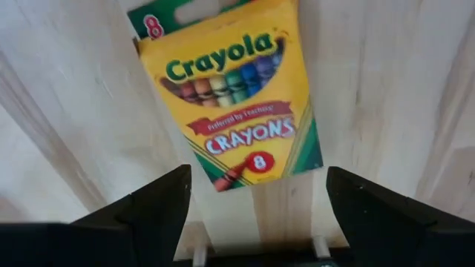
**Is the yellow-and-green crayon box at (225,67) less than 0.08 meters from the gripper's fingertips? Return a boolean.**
True

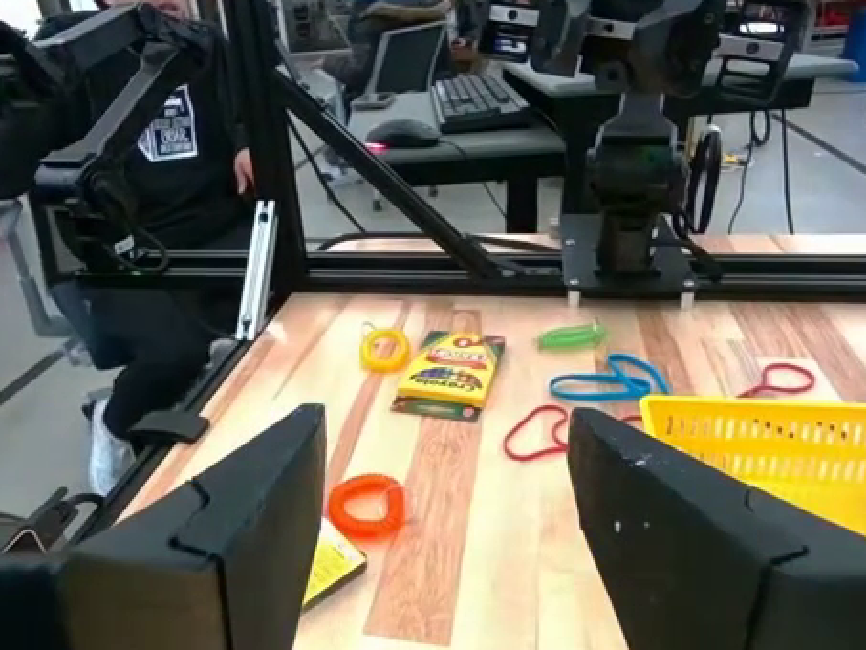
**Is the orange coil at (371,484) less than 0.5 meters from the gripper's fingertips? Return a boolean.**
True

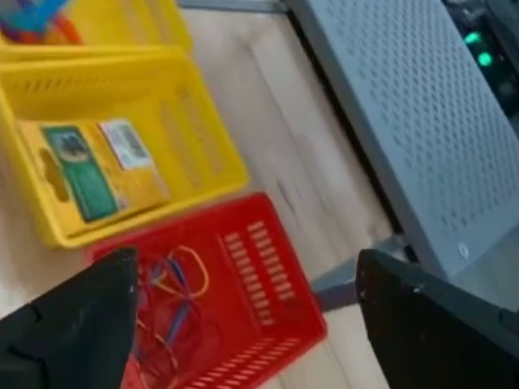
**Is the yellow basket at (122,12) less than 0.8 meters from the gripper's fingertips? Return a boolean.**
True

